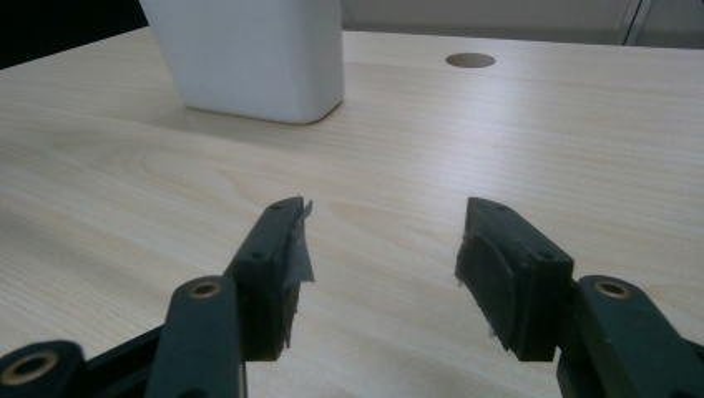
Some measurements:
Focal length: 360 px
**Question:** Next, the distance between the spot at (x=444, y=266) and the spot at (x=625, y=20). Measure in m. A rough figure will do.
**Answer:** It comes to 1.49 m.

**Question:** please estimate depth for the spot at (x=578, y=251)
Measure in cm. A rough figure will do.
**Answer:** 17 cm or so.

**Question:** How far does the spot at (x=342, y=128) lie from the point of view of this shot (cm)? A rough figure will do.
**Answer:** The camera is 27 cm from the spot at (x=342, y=128).

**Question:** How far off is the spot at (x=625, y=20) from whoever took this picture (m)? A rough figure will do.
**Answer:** Estimated at 1.20 m.

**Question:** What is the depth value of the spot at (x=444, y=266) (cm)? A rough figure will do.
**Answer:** Approximately 16 cm.

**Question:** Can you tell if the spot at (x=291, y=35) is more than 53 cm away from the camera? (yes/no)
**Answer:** No

